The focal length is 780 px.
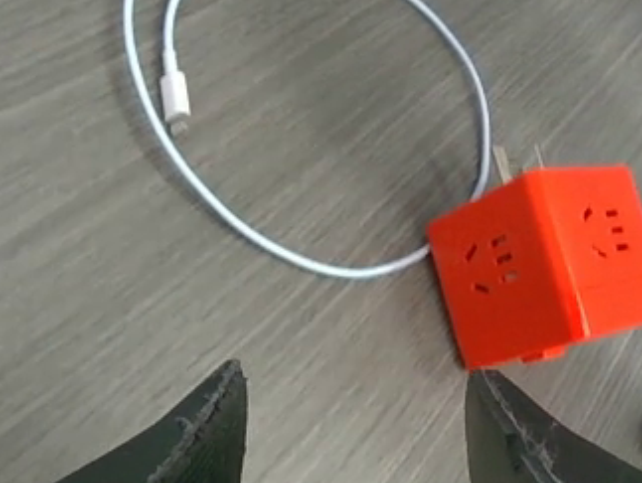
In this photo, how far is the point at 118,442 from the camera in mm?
219

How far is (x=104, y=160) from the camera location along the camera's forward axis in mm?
250

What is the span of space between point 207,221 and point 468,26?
179 mm

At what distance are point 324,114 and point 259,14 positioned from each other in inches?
1.78

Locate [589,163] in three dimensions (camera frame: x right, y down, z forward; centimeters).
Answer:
(13.3, -3.8, 37.9)

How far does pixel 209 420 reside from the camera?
114 mm

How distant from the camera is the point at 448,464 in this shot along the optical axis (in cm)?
27.1

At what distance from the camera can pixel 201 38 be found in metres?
0.287

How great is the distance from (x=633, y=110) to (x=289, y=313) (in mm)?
256

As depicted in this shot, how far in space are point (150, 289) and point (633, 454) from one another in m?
0.215

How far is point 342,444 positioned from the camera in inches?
9.98

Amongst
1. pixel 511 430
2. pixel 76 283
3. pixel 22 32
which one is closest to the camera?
pixel 511 430

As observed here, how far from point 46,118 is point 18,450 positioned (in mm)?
100

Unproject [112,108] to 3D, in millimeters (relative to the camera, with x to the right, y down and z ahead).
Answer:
(-66, -42, 258)

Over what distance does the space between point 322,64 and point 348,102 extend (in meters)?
0.018

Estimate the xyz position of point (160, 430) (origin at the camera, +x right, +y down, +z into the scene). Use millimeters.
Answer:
(-23, 27, 110)

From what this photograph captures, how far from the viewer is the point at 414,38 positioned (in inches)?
13.64

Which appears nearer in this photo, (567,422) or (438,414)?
(438,414)

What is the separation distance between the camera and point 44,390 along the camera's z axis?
21.5 cm

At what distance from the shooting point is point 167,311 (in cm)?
24.1

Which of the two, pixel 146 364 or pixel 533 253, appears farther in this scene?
pixel 533 253

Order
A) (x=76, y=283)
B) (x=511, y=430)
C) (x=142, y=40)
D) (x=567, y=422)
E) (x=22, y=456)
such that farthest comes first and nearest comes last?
(x=567, y=422) → (x=142, y=40) → (x=76, y=283) → (x=22, y=456) → (x=511, y=430)

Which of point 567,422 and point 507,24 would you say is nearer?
point 567,422
